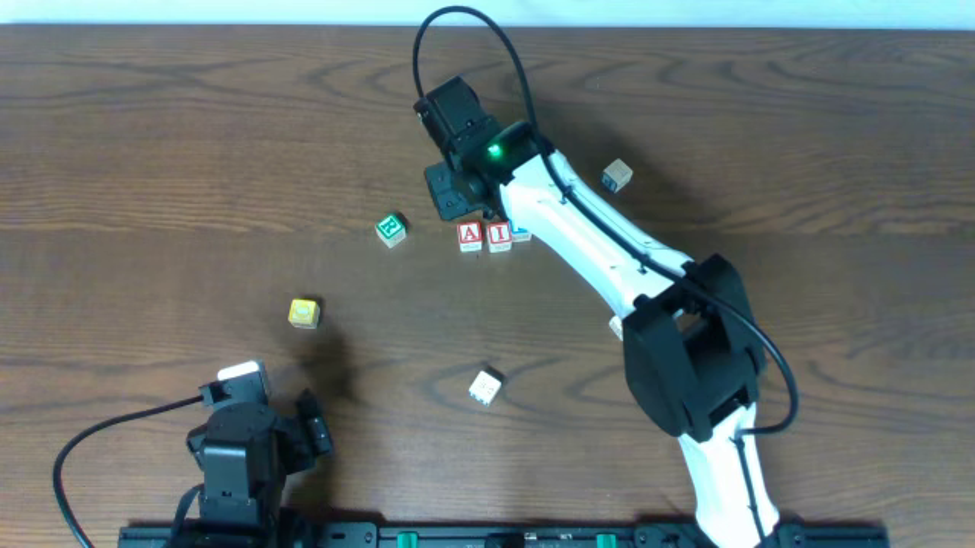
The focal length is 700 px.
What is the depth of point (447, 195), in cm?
79.4
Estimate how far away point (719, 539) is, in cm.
66.3
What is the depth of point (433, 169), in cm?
79.0
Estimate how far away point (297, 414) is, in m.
0.718
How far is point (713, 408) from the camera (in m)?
0.534
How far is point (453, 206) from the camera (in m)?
0.797
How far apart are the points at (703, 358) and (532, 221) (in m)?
0.180
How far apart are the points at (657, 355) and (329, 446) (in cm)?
41.3
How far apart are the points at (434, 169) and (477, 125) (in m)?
0.130
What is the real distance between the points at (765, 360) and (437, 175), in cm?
41.1
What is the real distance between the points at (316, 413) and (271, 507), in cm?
13.4
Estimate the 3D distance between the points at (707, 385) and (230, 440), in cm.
38.6
